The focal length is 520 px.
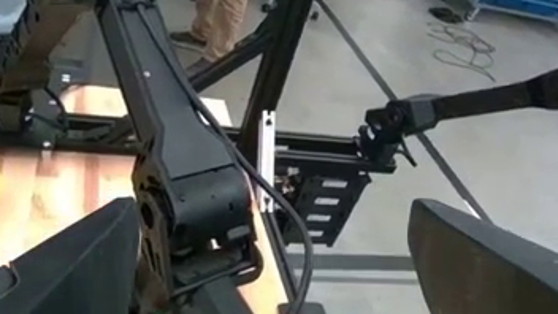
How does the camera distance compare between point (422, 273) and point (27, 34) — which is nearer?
point (422, 273)

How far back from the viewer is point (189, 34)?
9.805 ft

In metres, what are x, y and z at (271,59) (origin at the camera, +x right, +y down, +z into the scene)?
(-0.012, -0.140, 0.735)

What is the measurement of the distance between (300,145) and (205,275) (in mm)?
565

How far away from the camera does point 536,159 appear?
3.117m

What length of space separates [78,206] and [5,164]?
131 mm

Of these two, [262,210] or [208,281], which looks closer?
[208,281]

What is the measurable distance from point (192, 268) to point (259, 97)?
453 millimetres

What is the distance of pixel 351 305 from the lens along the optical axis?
183.7 cm

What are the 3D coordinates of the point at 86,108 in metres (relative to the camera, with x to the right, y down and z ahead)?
(-0.326, -0.082, 0.839)

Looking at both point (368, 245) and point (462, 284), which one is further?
point (368, 245)

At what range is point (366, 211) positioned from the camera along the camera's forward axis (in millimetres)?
2272

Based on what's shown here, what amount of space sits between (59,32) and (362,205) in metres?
1.887

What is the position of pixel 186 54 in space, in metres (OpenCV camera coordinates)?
(-0.535, -0.587, 2.890)

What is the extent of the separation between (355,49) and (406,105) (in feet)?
9.040

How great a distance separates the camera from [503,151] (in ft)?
10.088

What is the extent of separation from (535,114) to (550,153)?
0.471 meters

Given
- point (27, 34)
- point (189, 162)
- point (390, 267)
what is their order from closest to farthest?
point (189, 162) < point (27, 34) < point (390, 267)

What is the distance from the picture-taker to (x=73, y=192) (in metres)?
0.685

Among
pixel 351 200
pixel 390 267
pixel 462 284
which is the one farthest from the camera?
pixel 390 267

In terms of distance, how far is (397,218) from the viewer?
2.297 metres

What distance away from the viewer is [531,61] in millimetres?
4475

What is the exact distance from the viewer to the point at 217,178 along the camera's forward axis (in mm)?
358
